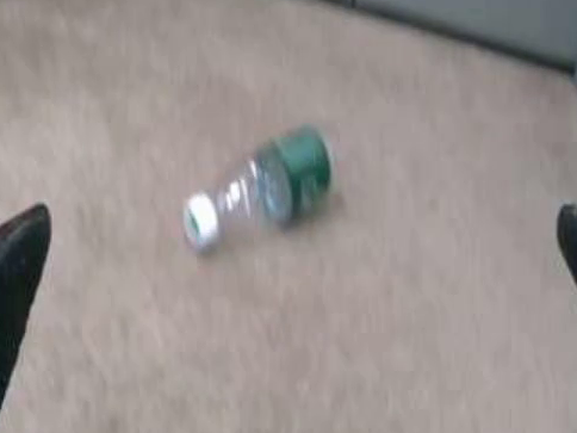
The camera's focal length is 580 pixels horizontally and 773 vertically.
Give the depth of the small green bottle at column 262, row 190 relative to the camera.
[1] 19.5in
[2] 38.8in
Answer: 1
Give the depth of the surface at column 247, row 338 relative to the camera.
[1] 15.9in
[2] 10.0in
Answer: 1
Check whether the surface at column 143, row 427 lies at a greater depth than the surface at column 533, row 149.
[1] No
[2] Yes
Answer: 1
Which one is more in the foreground, the surface at column 237, row 11 or the surface at column 115, row 218?
[1] the surface at column 237, row 11
[2] the surface at column 115, row 218
Answer: 2
